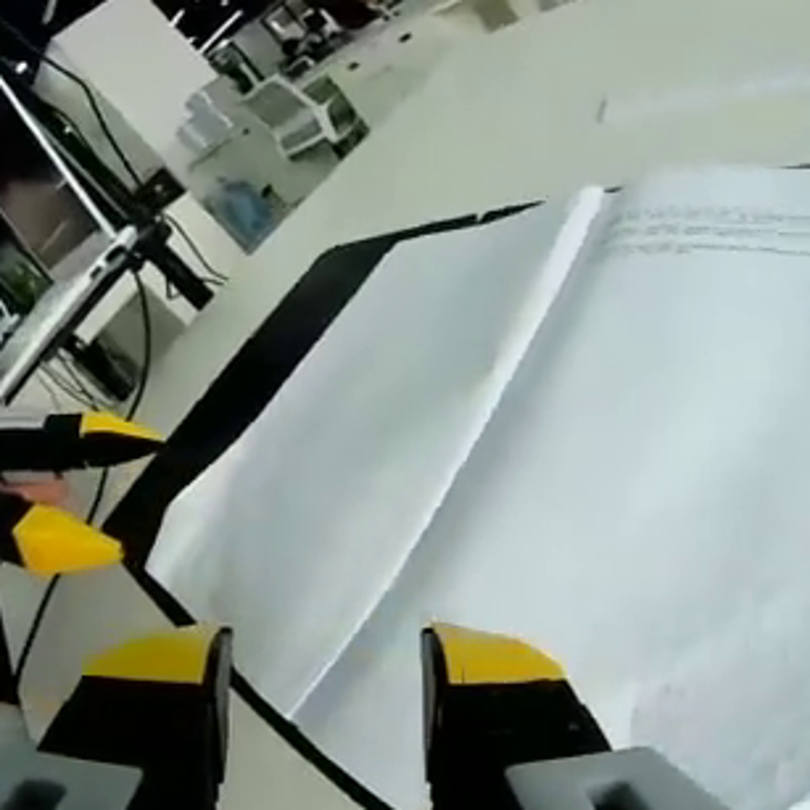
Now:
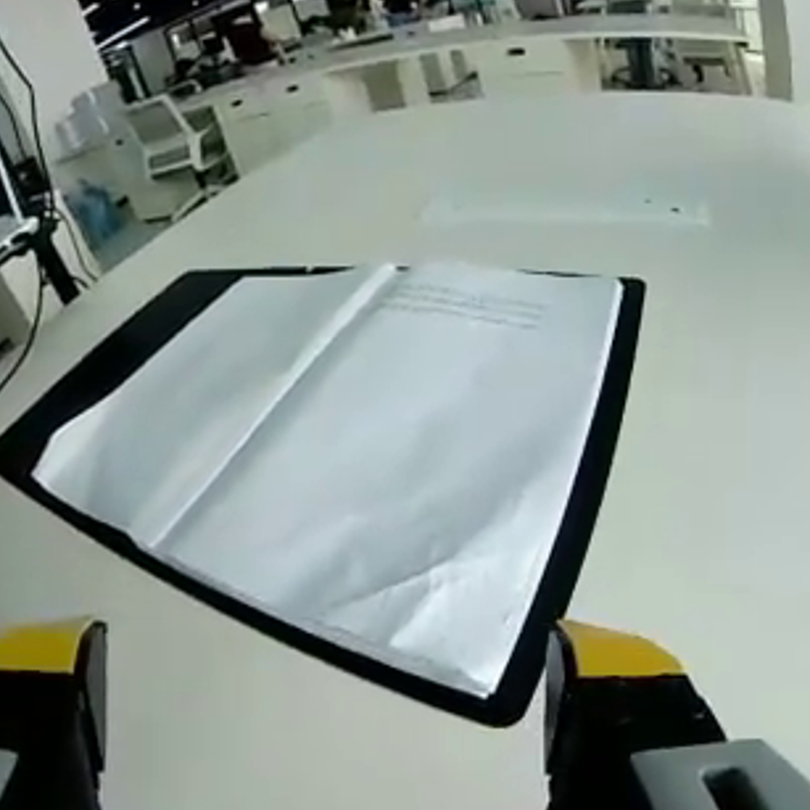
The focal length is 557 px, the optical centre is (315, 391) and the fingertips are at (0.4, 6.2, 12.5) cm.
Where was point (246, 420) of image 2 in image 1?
[443, 456]
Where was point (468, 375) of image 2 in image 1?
[778, 341]
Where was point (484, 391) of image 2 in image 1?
out of view
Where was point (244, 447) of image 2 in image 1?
[447, 500]
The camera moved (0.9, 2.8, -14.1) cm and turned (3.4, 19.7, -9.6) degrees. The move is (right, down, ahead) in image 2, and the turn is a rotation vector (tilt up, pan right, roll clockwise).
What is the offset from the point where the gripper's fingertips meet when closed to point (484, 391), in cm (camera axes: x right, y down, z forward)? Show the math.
Same point in image 1: out of view, so can't triangulate
Estimated depth ≈ 30.4 cm
Right of the camera ≈ 9.5 cm
Down from the camera ≈ 0.0 cm
Offset = (right, down, depth) − fingertips = (9.5, 0.0, 30.4) − (0.4, 6.2, 12.5) = (9.1, -6.2, 17.9) cm
Would closing now pinch that exact spot? no
